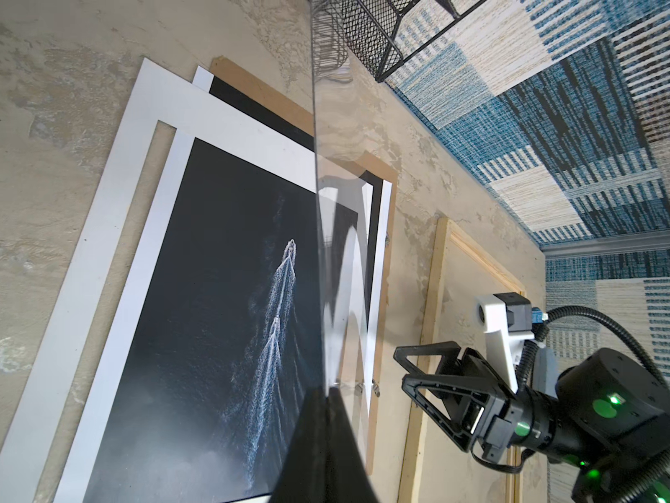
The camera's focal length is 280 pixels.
How far from the camera would you say the surface at 178,56 is? [cm] Roughly is fine.
=> The image puts the surface at 178,56 at a depth of 28 cm.
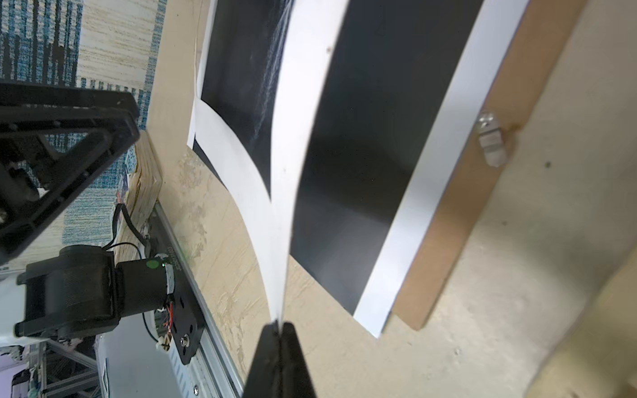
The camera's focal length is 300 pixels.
How far from the camera would you say the surface at 623,181 is? [cm] Roughly is fine.
=> The image puts the surface at 623,181 at a depth of 12 cm.
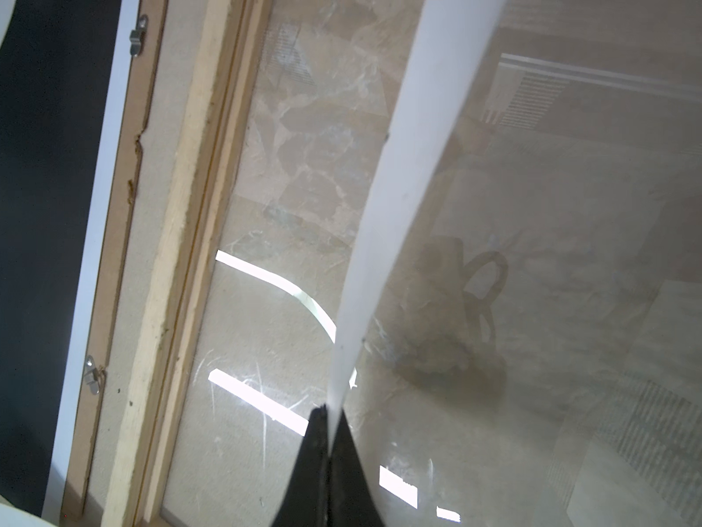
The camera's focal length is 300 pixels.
How far from the camera would you say the surface at 564,203 is? [cm] Roughly is fine.
=> The image puts the surface at 564,203 at a depth of 11 cm.
